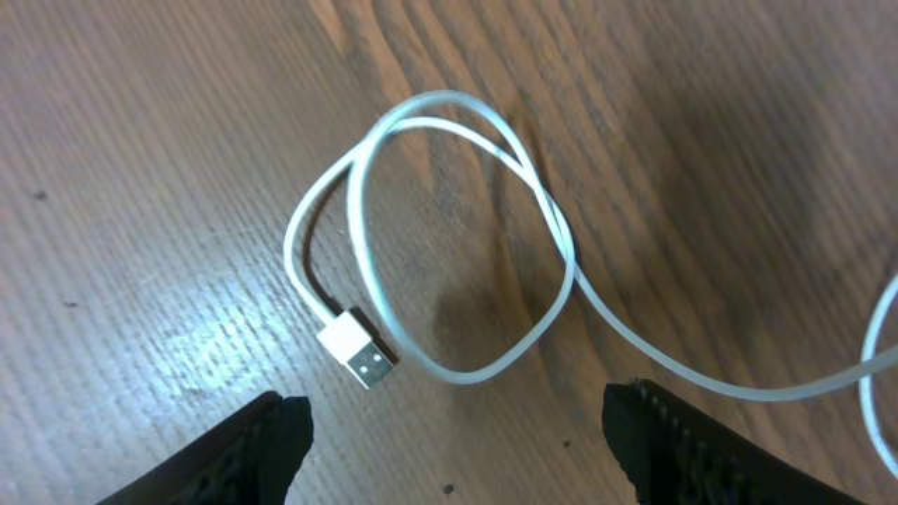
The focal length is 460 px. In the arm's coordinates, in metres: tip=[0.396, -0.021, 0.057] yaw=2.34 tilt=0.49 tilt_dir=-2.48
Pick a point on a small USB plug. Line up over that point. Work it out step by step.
Small USB plug: pixel (344, 337)
Going straight down, the gripper lands at: (438, 353)
Gap right in the picture ≈ -0.032 m
Gap up in the picture ≈ 0.006 m
Picture right, in the arm's axes = (cos(yaw), sin(yaw)) = (cos(2.34), sin(2.34)) = (-0.696, 0.718)
Picture up, in the arm's axes = (-sin(yaw), cos(yaw)) = (-0.718, -0.696)
Move = gap right * picture right + gap up * picture up = -0.032 * (-0.696, 0.718) + 0.006 * (-0.718, -0.696) = (0.018, -0.027) m
Target = tip + move = (0.396, -0.021) + (0.018, -0.027) = (0.414, -0.048) m
Length of the move = sqrt(0.018^2 + (-0.027)^2) = 0.032 m
Lined up before the move (within 0.02 m)? 0.032 >= 0.02, so no
